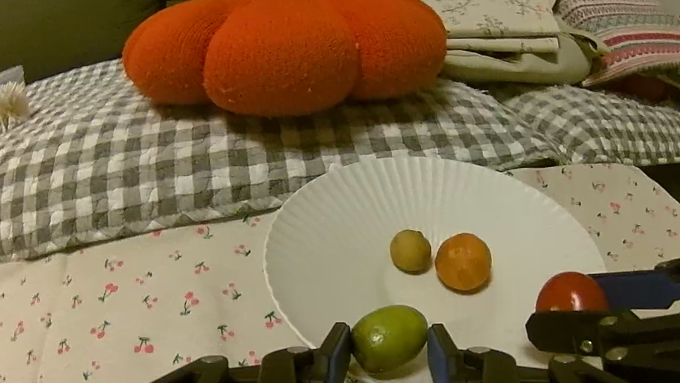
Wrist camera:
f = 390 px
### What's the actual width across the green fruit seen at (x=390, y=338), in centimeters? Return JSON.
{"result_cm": 3.2}

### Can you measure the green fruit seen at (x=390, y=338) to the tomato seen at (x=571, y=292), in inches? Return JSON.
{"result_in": 3.3}

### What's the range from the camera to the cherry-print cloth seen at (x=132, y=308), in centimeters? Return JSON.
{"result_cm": 22.1}

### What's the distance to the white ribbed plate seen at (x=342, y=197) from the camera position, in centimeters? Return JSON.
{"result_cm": 28.4}

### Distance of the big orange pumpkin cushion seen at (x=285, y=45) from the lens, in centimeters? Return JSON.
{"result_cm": 27.1}

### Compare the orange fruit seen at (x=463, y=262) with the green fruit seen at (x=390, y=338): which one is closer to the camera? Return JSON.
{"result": "green fruit"}

